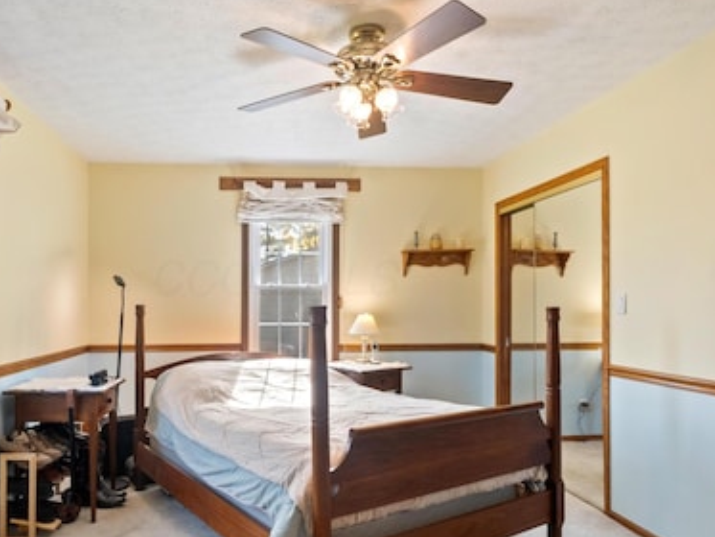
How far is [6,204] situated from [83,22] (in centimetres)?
124

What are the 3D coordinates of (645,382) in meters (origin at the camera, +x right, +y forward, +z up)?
(1.47, 3.26, -0.60)

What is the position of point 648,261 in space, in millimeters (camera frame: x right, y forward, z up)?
(1486, 3273, 32)

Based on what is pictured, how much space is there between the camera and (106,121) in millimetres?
3561

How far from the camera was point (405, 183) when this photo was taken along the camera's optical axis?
5096 mm

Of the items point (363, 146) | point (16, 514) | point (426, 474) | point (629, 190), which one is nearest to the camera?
point (426, 474)

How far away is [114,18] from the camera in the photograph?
2311mm

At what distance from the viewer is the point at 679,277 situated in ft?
10.1

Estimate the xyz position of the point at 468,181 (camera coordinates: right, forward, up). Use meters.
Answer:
(0.92, 5.20, 0.75)

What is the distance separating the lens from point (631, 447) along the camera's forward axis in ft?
11.0

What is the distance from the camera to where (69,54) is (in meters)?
2.62

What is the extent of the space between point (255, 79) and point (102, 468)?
8.63ft

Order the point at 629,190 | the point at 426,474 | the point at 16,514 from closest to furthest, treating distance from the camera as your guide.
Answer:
the point at 426,474
the point at 16,514
the point at 629,190

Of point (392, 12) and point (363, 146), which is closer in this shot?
point (392, 12)

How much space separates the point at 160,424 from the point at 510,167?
3.22 meters

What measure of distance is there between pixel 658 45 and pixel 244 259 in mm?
3102

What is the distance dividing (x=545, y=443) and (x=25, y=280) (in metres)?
2.97

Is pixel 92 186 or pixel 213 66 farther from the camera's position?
pixel 92 186

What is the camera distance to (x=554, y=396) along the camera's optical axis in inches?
113

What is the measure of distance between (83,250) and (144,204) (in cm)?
62

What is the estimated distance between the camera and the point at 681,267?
3.06 m

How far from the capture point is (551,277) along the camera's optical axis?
537 cm
